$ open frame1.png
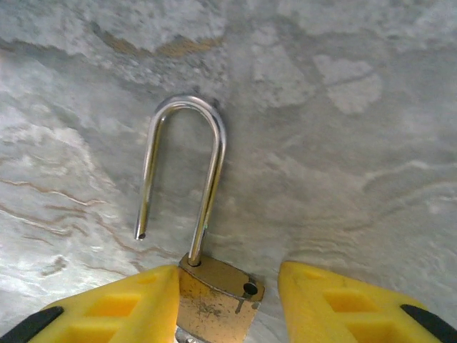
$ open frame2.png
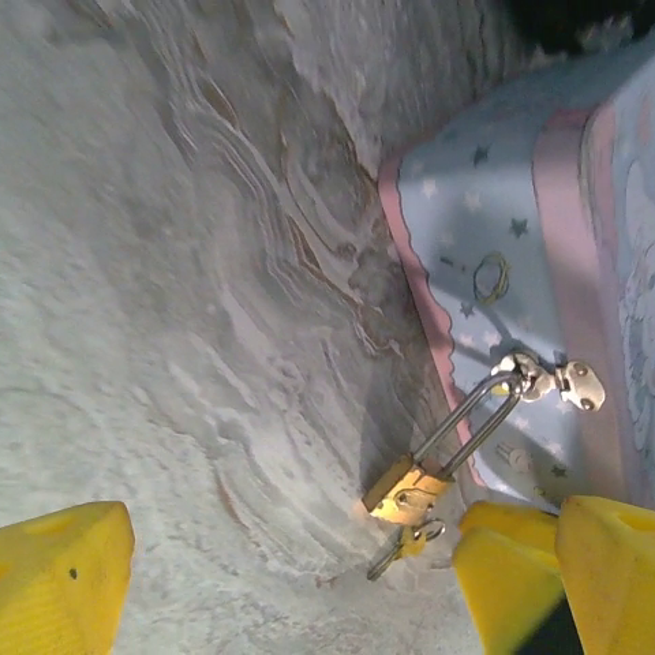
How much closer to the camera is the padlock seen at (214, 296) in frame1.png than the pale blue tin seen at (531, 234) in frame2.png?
0.072 m
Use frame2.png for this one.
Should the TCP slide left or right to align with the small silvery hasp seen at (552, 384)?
right
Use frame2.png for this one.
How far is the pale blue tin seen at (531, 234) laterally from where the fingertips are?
right by 0.058 m
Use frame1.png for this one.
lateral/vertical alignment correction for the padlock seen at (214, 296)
left by 0.006 m / down by 0.004 m
